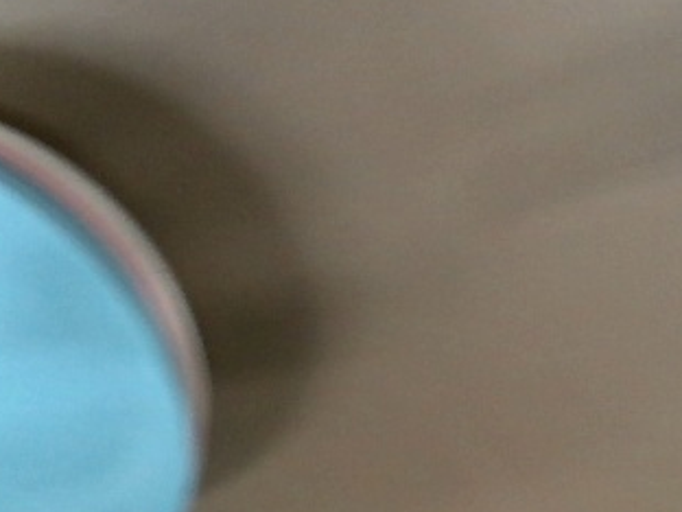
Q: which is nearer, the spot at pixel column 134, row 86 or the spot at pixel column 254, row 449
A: the spot at pixel column 134, row 86
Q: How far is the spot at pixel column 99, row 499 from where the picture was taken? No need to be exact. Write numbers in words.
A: thirty-two centimetres
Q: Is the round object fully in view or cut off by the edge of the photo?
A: Cut off by the edge
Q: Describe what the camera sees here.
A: Part of a round, light blue object with a pinkish rim shows at the lower left, casting a dark shadow around it. The rest of the view is a plain brownish-grey surface with some faint shadows, and everything is out of focus.
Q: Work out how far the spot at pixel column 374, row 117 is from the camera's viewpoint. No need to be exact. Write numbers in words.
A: twenty-six centimetres
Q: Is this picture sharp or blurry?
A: Blurry
